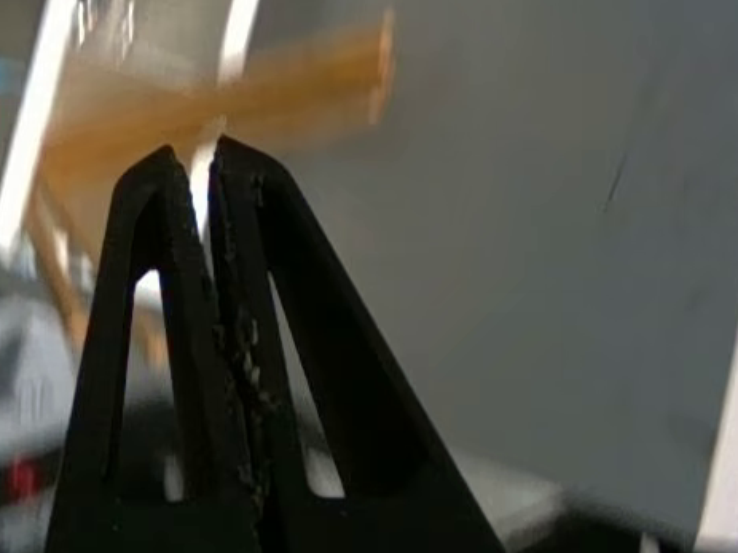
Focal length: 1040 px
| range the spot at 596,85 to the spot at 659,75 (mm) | 16 |
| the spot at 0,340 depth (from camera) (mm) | 669 |
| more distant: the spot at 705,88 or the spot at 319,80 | spot at 319,80 |
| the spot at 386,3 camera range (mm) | 329 |
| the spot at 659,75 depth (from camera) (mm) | 252 |
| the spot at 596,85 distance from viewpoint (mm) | 264 |
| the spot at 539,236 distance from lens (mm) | 267 |
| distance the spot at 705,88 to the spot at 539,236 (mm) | 50 |
